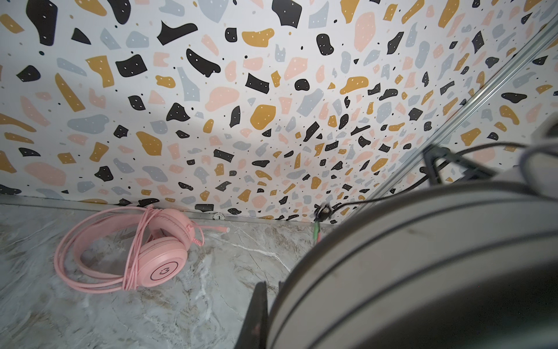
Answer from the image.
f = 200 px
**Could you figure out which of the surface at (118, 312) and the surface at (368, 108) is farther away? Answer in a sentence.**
That's the surface at (368, 108).

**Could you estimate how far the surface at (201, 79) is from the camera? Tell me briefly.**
37.2cm.

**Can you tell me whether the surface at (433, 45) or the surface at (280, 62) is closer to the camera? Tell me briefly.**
Should be the surface at (280, 62).

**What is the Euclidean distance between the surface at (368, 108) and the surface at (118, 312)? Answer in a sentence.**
I'd say 71.1cm.

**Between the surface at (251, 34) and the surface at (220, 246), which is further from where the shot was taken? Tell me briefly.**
The surface at (220, 246), by depth.

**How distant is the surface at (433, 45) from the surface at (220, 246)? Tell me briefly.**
Roughly 72.3cm in a straight line.

